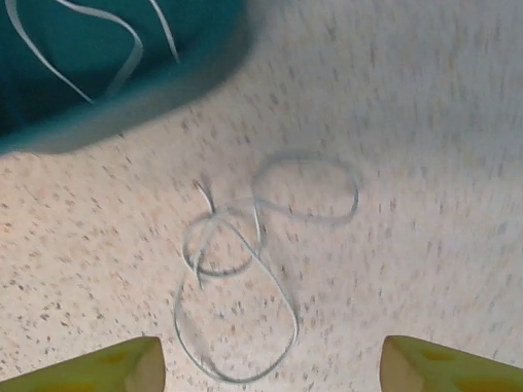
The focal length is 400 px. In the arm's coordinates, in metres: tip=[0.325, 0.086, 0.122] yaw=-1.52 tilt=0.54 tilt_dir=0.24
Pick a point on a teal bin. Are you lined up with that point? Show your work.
Teal bin: at (0, 103)
Where the gripper would land: (295, 291)
Error right in the image ≈ -0.156 m
Error up in the image ≈ 0.100 m
Image right, in the arm's axes = (cos(yaw), sin(yaw)) = (cos(-1.52), sin(-1.52)) = (0.051, -0.999)
Image up, in the arm's axes = (-sin(yaw), cos(yaw)) = (0.999, 0.051)
Move = error right * image right + error up * image up = -0.156 * (0.051, -0.999) + 0.100 * (0.999, 0.051) = (0.092, 0.161) m
New position = tip + move = (0.325, 0.086) + (0.092, 0.161) = (0.417, 0.247) m
Length of the move = sqrt(0.092^2 + 0.161^2) = 0.185 m
Lined up (within 0.02 m)? 0.185 >= 0.02, so no
